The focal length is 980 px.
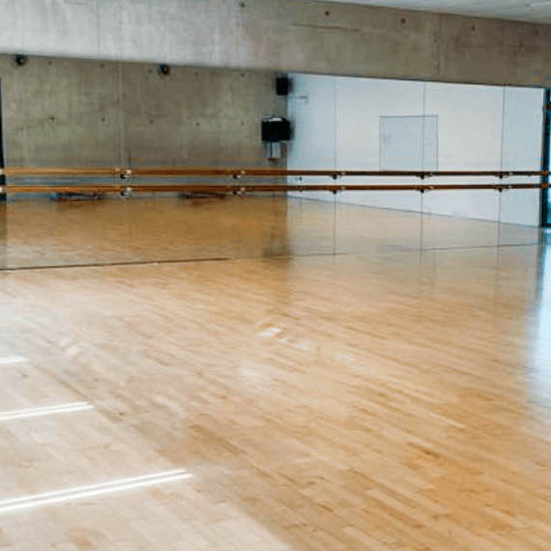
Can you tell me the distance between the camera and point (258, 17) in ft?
42.2

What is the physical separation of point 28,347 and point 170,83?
6.13 m

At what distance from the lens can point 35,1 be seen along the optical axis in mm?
11368

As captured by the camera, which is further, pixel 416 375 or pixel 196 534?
pixel 416 375

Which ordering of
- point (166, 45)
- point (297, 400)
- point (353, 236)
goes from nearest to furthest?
point (297, 400)
point (166, 45)
point (353, 236)

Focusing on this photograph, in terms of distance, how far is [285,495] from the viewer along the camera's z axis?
14.4ft

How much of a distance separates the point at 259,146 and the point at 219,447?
30.8 feet

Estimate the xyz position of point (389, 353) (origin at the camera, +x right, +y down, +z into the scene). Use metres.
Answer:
(0.87, 0.59, 7.39)

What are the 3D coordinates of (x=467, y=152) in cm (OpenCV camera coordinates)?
(313, -199, 1602)

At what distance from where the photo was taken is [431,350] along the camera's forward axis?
24.7 ft

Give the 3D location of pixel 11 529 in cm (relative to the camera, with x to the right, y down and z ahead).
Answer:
(-108, 104, 401)

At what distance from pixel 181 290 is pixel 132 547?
6.69 metres

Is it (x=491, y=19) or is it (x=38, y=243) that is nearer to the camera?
(x=38, y=243)

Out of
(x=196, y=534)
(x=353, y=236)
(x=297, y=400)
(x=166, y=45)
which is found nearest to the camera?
(x=196, y=534)

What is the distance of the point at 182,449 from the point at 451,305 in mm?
5229

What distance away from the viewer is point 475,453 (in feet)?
16.4

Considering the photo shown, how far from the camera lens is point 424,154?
51.5 feet

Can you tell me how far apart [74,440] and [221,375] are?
5.26ft

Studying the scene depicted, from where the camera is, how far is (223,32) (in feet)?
41.2

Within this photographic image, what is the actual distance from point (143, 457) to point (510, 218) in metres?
14.1

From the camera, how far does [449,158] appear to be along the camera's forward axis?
15882 mm

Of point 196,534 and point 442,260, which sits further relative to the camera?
point 442,260

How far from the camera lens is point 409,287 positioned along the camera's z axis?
36.1 ft
